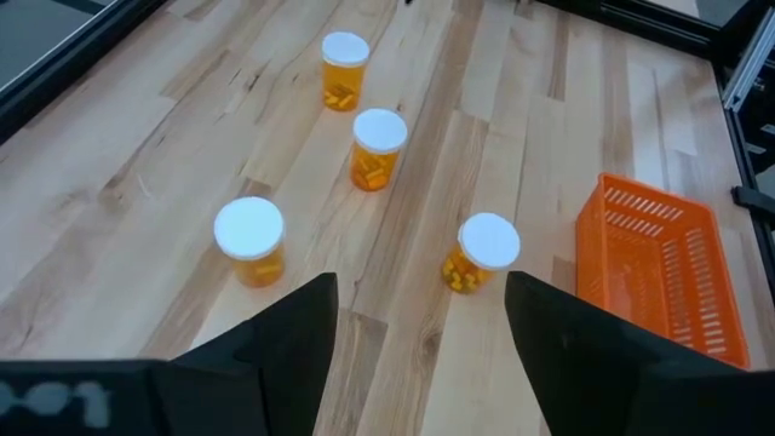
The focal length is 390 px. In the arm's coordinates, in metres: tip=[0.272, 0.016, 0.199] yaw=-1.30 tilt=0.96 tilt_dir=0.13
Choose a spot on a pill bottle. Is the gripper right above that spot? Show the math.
Pill bottle: pixel (486, 252)
Going straight down, the gripper lands at: (348, 409)
Gap right in the image ~ 0.085 m
Gap up in the image ~ 0.095 m
Image right, in the arm's axes = (cos(yaw), sin(yaw)) = (cos(-1.30), sin(-1.30)) = (0.267, -0.964)
Image up, in the arm's axes = (-sin(yaw), cos(yaw)) = (0.964, 0.267)
Move = gap right * image right + gap up * image up = 0.085 * (0.267, -0.964) + 0.095 * (0.964, 0.267) = (0.114, -0.057) m
Goal = tip + move = (0.272, 0.016) + (0.114, -0.057) = (0.386, -0.041) m
Length of the move = sqrt(0.114**2 + (-0.057)**2) = 0.127 m
Lined up (within 0.02 m)? 0.127 >= 0.02, so no
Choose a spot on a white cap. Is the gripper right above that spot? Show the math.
White cap: pixel (248, 228)
Going straight down, the gripper lands at: (348, 409)
Gap right in the image ~ -0.079 m
Gap up in the image ~ 0.097 m
Image right, in the arm's axes = (cos(yaw), sin(yaw)) = (cos(-1.30), sin(-1.30)) = (0.267, -0.964)
Image up, in the arm's axes = (-sin(yaw), cos(yaw)) = (0.964, 0.267)
Move = gap right * image right + gap up * image up = -0.079 * (0.267, -0.964) + 0.097 * (0.964, 0.267) = (0.072, 0.102) m
Goal = tip + move = (0.272, 0.016) + (0.072, 0.102) = (0.344, 0.118) m
Length of the move = sqrt(0.072**2 + 0.102**2) = 0.125 m
Lined up (within 0.02 m)? 0.125 >= 0.02, so no
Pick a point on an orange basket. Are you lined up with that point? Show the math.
Orange basket: pixel (652, 277)
Going straight down, the gripper lands at: (348, 409)
Gap right in the image ~ 0.286 m
Gap up in the image ~ 0.121 m
Image right, in the arm's axes = (cos(yaw), sin(yaw)) = (cos(-1.30), sin(-1.30)) = (0.267, -0.964)
Image up, in the arm's axes = (-sin(yaw), cos(yaw)) = (0.964, 0.267)
Move = gap right * image right + gap up * image up = 0.286 * (0.267, -0.964) + 0.121 * (0.964, 0.267) = (0.193, -0.243) m
Goal = tip + move = (0.272, 0.016) + (0.193, -0.243) = (0.465, -0.227) m
Length of the move = sqrt(0.193**2 + (-0.243)**2) = 0.310 m
Lined up (within 0.02 m)? 0.310 >= 0.02, so no
